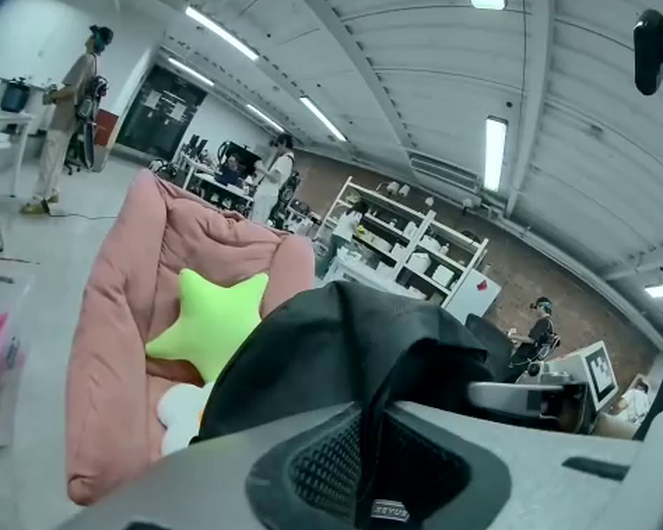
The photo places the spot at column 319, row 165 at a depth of 5.37 metres.
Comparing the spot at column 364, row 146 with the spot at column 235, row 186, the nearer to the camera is the spot at column 235, row 186.
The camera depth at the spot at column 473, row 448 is 0.04 metres.
